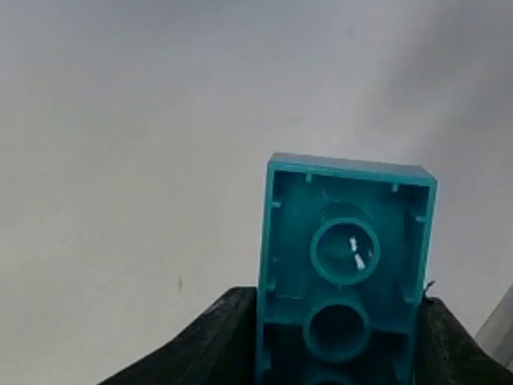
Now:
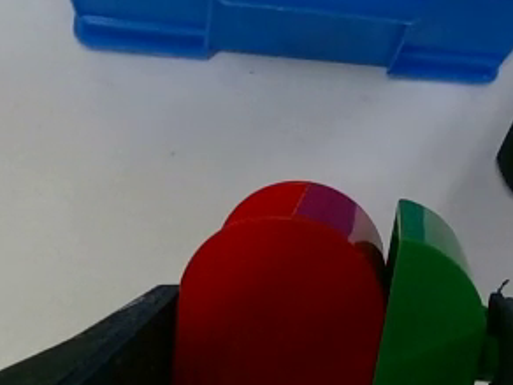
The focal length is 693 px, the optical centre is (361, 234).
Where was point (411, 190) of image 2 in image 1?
[274, 57]
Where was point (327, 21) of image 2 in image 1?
out of view
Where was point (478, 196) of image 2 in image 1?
[341, 67]
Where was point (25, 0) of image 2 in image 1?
out of view
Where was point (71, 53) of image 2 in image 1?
out of view
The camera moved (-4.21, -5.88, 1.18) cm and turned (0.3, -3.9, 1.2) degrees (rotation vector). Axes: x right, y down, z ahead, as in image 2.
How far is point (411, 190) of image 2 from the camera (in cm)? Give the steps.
Same point in image 1: (274, 57)
Lens distortion: small
Corrected for the turn = (274, 57) rotated by (-0.3, 3.9, -1.2) degrees = (318, 63)
Shift in y = 63 − 190 = -127 px
Pixels from centre = 63 − 234 = -171 px
Depth = (focal length × move down − pixels from centre × move ahead) ÷ shift = (693 × (-5.88) − (-171) × 1.18) ÷ (-127) = (-4074.84 − (-201.78)) ÷ (-127) = -3873.06 ÷ (-127) = 30.5 cm
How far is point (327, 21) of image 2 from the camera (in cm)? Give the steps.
Same point in image 1: out of view, so can't triangulate
Depth ≈ 27.1 cm
